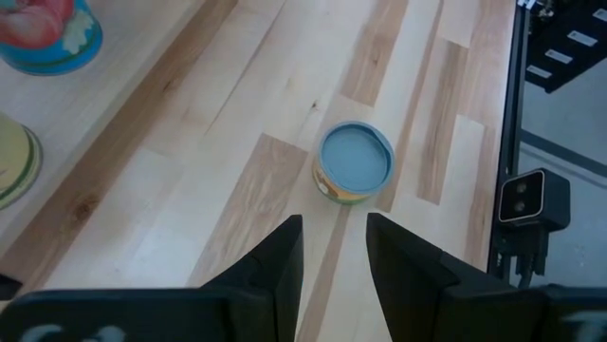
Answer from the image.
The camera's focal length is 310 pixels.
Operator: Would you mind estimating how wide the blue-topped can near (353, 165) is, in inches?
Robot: 2.4 in
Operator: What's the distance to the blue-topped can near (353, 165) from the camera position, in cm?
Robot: 25.6 cm
